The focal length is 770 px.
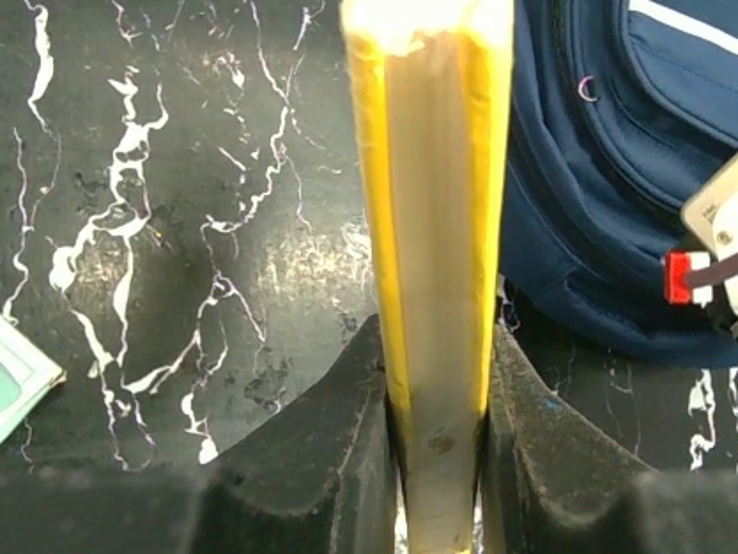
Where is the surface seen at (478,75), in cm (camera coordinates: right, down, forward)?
(0.9, -1.6, 5.9)

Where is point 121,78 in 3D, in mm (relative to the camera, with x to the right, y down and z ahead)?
(-122, -99, 392)

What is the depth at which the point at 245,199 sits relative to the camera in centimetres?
40.4

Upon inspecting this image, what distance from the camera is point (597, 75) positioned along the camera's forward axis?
36.9 centimetres

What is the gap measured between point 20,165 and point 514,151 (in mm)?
239

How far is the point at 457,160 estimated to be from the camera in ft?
0.22

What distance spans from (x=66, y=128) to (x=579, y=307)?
0.894 ft

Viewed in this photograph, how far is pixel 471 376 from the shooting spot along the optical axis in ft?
0.32

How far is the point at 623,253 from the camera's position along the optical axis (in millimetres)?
383

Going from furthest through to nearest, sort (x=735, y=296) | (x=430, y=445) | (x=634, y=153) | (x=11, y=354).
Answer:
(x=634, y=153)
(x=11, y=354)
(x=735, y=296)
(x=430, y=445)

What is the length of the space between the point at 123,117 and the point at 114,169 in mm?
27

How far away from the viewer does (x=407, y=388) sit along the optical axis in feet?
0.32

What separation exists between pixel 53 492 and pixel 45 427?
353 mm

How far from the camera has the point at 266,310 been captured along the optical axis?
0.40 meters

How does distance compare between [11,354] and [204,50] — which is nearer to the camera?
[11,354]

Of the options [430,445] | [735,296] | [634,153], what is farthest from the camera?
[634,153]

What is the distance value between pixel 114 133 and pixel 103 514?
1.244ft

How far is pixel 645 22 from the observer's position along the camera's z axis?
0.36 metres

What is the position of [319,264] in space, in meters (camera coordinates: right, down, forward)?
(-0.025, -0.007, 0.413)

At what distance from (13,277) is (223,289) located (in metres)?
0.09

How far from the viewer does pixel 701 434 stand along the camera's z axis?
481 millimetres

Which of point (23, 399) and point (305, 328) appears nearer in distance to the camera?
point (23, 399)
